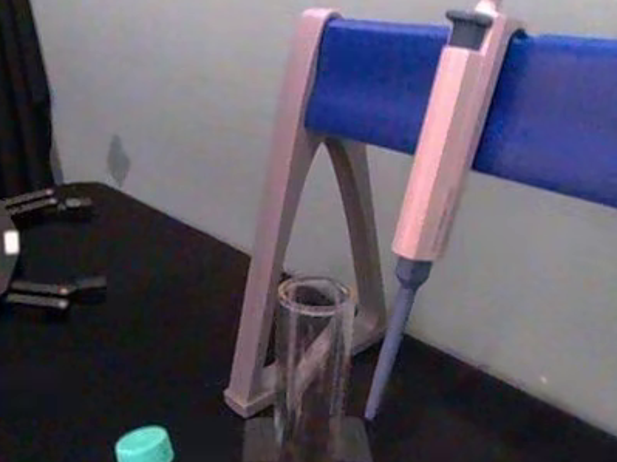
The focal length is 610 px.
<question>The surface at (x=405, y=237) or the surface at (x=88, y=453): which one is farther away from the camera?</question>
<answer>surface at (x=88, y=453)</answer>
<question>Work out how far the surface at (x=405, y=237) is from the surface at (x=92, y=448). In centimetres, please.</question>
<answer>25.6</answer>
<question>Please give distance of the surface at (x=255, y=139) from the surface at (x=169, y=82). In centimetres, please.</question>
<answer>15.6</answer>
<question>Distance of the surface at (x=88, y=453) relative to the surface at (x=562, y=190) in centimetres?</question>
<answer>32.6</answer>
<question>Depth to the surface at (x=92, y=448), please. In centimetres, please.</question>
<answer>39.4</answer>
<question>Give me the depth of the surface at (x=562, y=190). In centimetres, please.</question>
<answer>27.9</answer>
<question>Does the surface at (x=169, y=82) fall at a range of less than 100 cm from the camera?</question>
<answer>Yes.</answer>
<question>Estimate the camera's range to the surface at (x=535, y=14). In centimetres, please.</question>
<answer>39.0</answer>
